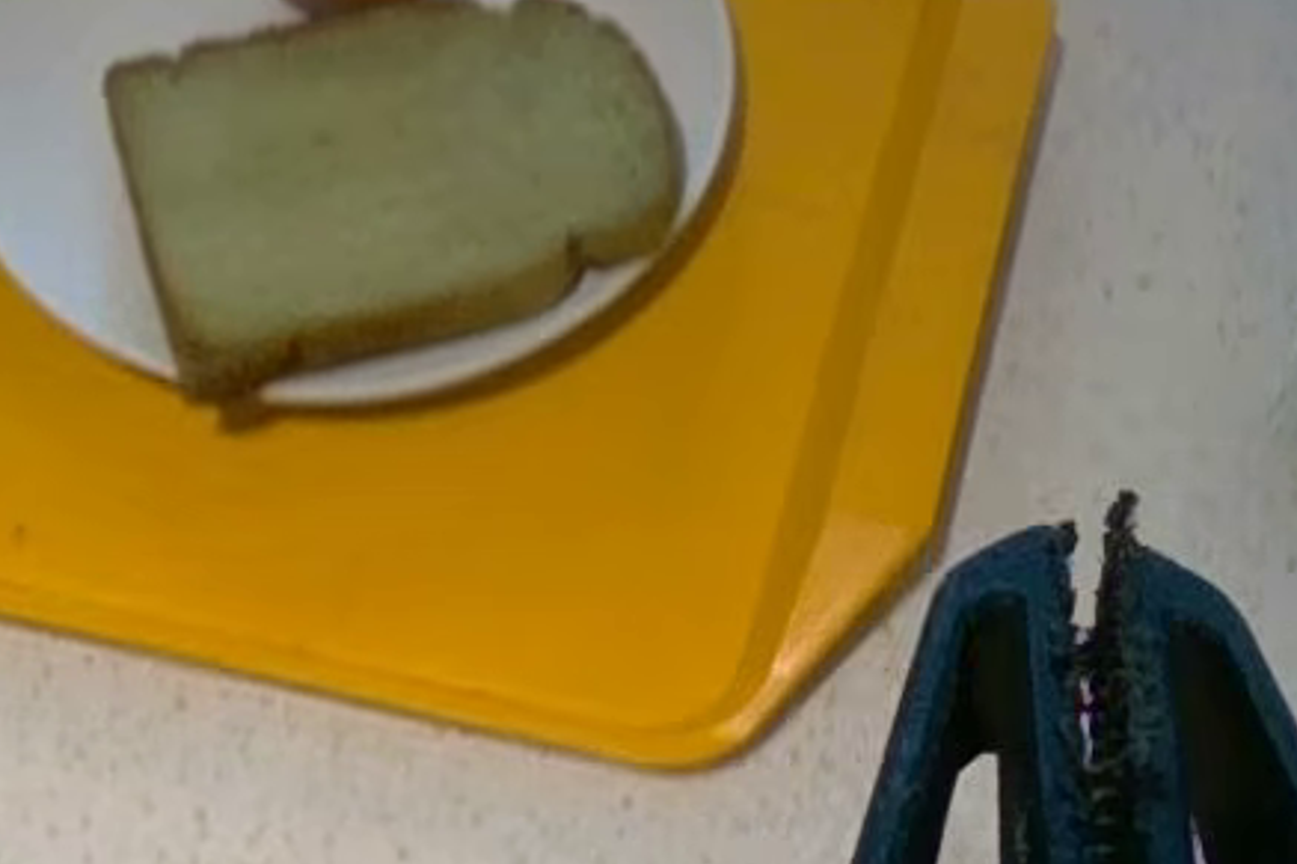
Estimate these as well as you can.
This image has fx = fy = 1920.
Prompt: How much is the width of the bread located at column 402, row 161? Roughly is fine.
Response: 5 inches

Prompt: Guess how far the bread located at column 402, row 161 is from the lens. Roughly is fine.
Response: 19 inches

